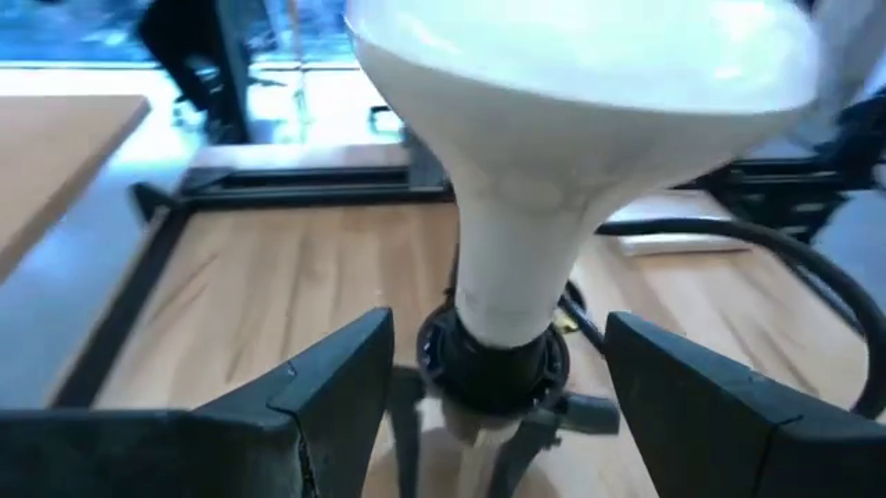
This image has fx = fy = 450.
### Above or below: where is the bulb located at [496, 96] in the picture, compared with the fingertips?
Above.

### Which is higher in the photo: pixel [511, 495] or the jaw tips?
The jaw tips.

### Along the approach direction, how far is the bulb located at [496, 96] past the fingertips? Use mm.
18

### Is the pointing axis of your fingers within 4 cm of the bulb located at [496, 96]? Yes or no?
No.

